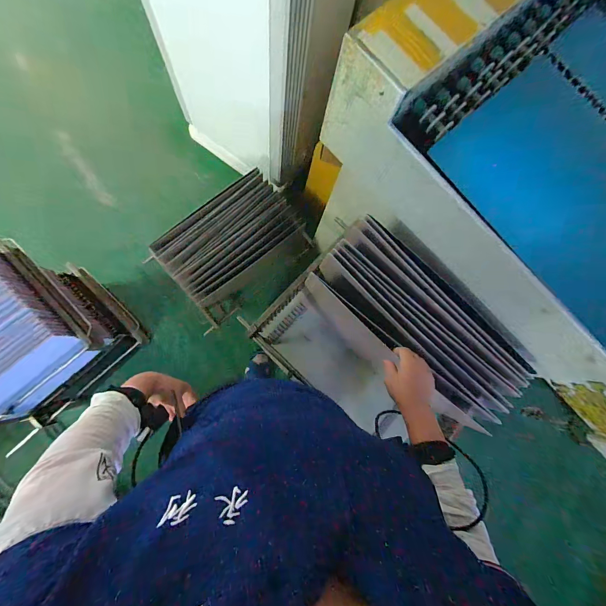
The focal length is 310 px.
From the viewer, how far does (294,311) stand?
101.0 cm

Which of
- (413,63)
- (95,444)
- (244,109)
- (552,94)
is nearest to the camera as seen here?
(95,444)

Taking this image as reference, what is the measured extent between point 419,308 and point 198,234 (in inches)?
36.84

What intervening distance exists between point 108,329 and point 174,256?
0.37 metres

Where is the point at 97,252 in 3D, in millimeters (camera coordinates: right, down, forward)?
(-1073, -265, 1596)

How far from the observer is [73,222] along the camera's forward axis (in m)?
1.52

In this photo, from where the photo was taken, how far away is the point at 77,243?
5.117 feet

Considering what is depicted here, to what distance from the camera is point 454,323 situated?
0.71 metres

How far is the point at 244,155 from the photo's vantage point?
151.8cm

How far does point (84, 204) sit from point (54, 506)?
5.398 feet

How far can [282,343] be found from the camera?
1.02 m

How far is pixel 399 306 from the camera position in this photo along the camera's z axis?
0.69 meters

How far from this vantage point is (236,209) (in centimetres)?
125.5

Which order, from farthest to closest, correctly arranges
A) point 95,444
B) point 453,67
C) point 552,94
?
point 552,94, point 453,67, point 95,444

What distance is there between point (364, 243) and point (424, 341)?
0.26 m

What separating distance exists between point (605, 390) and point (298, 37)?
3.636 ft

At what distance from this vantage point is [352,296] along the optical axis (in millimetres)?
712

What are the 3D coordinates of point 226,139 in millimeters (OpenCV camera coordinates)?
(-369, -796, 1490)

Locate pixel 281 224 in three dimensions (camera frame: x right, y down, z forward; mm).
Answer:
(-95, -347, 1355)

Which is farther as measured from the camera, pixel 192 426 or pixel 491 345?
pixel 491 345

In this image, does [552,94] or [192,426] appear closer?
[192,426]

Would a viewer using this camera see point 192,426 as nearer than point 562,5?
Yes

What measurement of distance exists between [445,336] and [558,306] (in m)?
0.21
